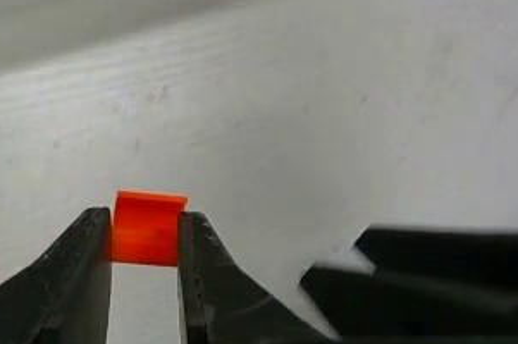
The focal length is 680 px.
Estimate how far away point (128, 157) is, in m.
0.270
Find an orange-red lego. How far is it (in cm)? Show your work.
Location: (145, 219)
Endpoints: (144, 263), (151, 193)
Apparent size = sqrt((151 - 144)**2 + (263 - 193)**2) = 70 px
Actual size ~ 1.5 cm
Distance from the camera = focal length * actual size / apparent size = 680 * 1.5 / 70 = 14.6 cm
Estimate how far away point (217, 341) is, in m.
0.077
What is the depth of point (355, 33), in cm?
32.1
